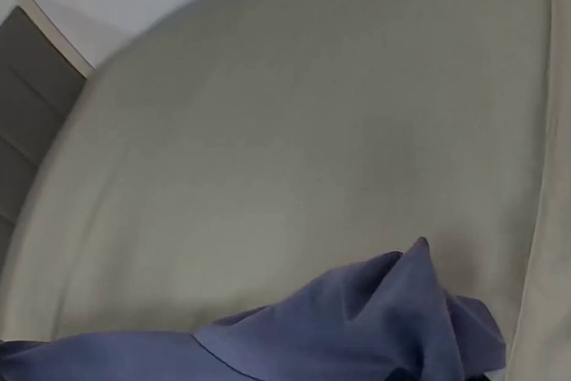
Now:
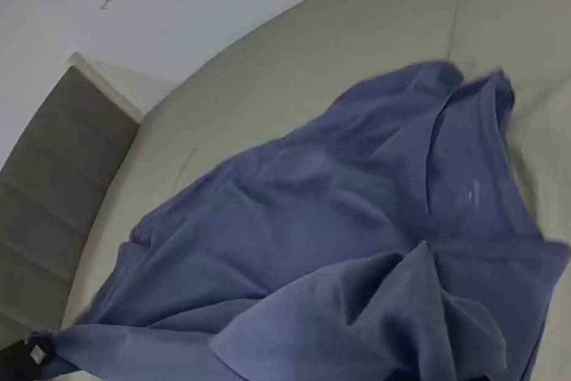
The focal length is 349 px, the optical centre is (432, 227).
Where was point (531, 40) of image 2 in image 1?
out of view
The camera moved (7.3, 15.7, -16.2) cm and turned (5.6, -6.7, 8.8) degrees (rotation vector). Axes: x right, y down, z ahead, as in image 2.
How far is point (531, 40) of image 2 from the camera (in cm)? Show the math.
Match in image 1: out of view, so can't triangulate
Depth by eye ≈ 35.1 cm
